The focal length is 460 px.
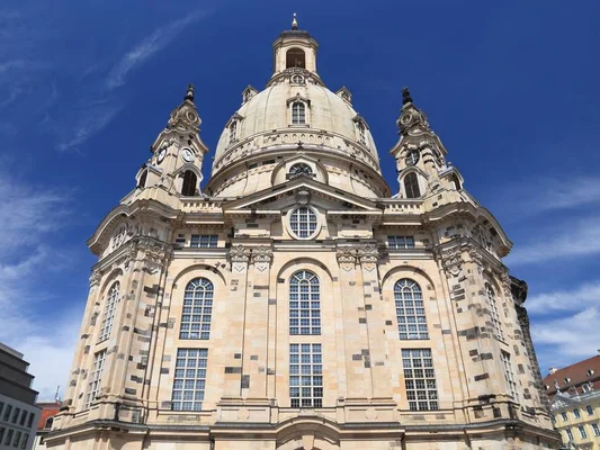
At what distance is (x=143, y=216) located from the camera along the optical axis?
106 ft

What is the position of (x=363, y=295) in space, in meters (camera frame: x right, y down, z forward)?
(4.14, 4.62, 30.53)

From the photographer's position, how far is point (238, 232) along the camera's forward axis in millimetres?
32880

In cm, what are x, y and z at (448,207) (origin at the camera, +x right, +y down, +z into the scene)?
(1050, -124, 3288)

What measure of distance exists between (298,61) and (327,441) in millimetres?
49755

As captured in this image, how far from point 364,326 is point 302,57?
43707 millimetres

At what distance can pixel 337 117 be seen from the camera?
48.2m

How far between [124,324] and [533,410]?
87.8 ft

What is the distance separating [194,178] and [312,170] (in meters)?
10.3

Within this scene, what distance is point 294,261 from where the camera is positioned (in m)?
32.3

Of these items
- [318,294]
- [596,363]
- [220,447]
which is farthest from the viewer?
[596,363]

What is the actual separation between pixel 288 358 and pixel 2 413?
54.1 meters

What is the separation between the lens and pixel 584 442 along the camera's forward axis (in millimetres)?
70584

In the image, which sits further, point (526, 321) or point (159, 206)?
point (526, 321)

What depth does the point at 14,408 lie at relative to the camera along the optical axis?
64.5 m

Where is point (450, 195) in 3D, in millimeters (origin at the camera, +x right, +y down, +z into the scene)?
(11092, -2199, 34225)

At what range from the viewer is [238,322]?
1155 inches

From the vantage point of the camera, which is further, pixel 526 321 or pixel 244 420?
pixel 526 321

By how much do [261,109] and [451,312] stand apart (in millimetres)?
29047

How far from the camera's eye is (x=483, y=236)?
3565cm

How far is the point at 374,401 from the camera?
26716mm

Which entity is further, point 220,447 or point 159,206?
point 159,206

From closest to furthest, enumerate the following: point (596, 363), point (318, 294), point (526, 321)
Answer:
point (318, 294) < point (526, 321) < point (596, 363)
